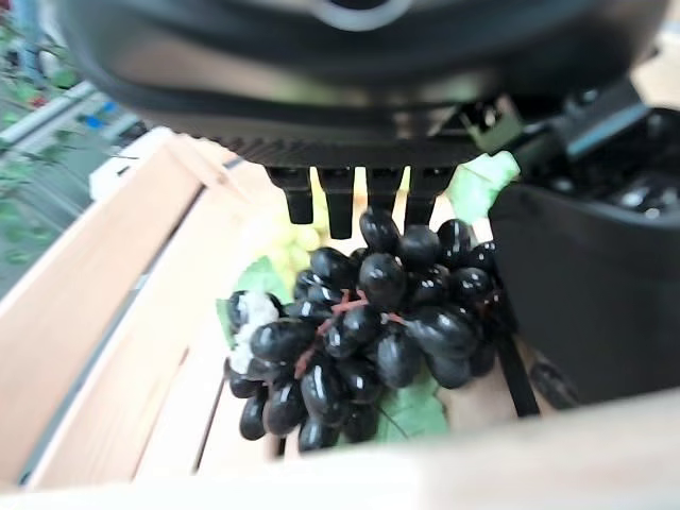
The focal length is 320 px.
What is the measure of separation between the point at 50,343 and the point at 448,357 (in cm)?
25.3

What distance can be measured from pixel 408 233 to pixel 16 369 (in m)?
0.246

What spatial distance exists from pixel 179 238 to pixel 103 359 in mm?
129

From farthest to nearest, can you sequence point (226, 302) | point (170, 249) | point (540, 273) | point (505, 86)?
point (170, 249)
point (226, 302)
point (540, 273)
point (505, 86)

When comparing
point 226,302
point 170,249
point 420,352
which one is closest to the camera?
point 420,352

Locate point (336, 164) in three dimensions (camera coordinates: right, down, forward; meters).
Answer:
(-0.006, -0.028, 0.089)

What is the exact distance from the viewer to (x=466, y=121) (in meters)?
0.064

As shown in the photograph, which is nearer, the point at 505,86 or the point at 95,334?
the point at 505,86

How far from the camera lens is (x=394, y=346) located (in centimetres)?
11.9

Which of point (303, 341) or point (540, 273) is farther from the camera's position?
point (303, 341)

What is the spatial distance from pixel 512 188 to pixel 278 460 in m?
0.185

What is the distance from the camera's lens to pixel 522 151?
6.1 centimetres

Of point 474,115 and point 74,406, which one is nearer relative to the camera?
point 474,115

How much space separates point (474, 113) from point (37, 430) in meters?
0.279

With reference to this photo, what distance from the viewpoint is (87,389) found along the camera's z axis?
21.6 centimetres

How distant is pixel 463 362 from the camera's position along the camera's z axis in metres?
0.120

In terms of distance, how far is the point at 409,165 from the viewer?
87 millimetres

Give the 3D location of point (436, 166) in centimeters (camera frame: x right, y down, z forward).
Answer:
(2.1, -2.7, 8.7)

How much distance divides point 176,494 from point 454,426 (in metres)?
0.110

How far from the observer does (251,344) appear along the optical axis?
12.2 cm

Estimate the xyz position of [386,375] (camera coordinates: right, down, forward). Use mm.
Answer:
(10, 42, 121)

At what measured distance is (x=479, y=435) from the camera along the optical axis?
0.070 m

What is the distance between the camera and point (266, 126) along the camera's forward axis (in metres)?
0.057
